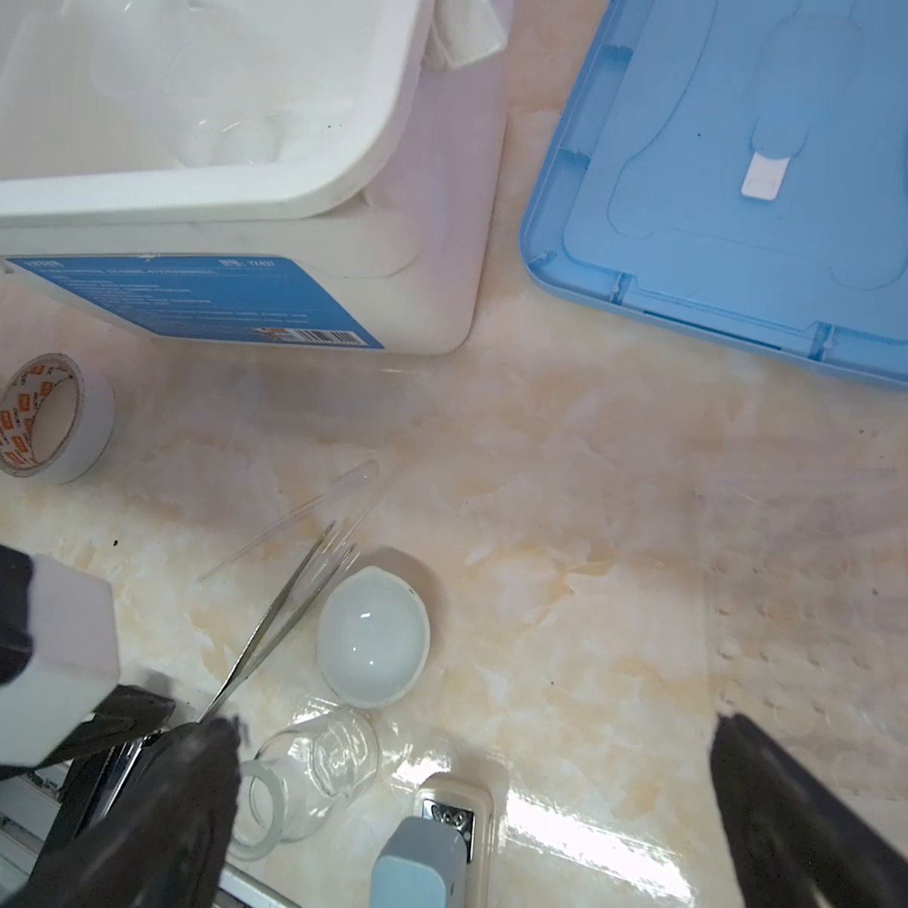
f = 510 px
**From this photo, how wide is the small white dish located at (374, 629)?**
about 0.064 meters

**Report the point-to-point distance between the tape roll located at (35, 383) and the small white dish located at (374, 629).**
about 0.339 meters

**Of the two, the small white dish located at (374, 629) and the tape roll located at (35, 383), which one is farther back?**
the tape roll

